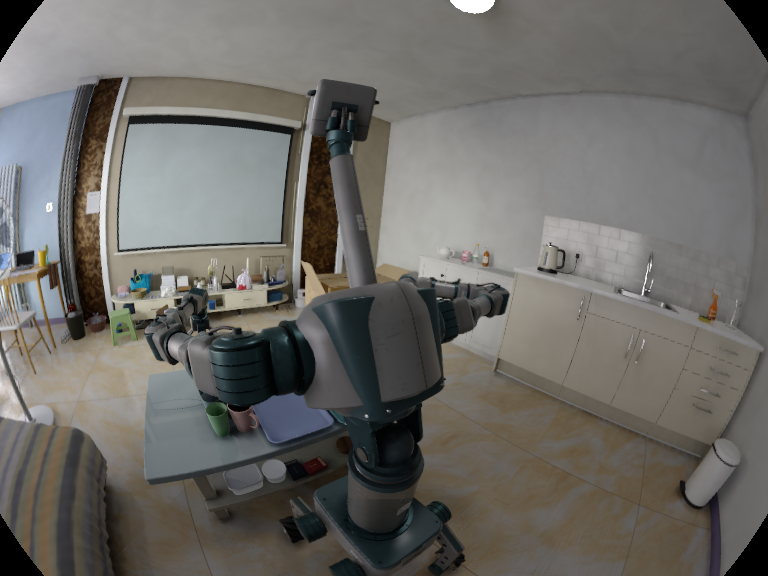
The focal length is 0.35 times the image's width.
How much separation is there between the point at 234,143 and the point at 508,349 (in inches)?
132.07

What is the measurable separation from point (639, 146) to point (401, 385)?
2.678m

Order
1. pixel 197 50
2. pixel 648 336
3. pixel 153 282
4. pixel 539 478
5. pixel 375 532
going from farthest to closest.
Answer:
pixel 153 282 > pixel 197 50 > pixel 648 336 > pixel 539 478 > pixel 375 532

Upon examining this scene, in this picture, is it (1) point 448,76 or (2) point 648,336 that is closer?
(2) point 648,336

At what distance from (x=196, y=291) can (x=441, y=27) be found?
2265mm

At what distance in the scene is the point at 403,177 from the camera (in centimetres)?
350.4

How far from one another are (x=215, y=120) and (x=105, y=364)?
257.4cm

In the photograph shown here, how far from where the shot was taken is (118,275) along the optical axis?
184.0 centimetres

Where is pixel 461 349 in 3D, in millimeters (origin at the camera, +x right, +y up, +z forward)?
(760, -603, 2513)

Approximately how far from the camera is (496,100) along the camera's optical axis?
227.6 centimetres

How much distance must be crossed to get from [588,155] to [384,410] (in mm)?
2632

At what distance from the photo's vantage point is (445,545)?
1.755 ft

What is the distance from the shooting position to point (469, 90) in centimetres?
222.1

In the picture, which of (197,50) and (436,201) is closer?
(197,50)

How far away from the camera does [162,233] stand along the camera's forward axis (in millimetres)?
2065

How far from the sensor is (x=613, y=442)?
1109 mm

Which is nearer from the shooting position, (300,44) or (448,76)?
(300,44)

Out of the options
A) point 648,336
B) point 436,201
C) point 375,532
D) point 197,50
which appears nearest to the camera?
point 375,532

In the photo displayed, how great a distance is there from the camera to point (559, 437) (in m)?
1.265

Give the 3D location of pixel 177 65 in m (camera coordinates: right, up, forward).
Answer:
(-2.047, 2.206, 1.418)

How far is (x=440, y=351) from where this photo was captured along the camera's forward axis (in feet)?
1.543

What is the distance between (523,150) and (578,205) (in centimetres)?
78.8

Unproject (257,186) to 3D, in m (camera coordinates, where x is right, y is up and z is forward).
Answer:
(-1.414, 1.134, 2.627)
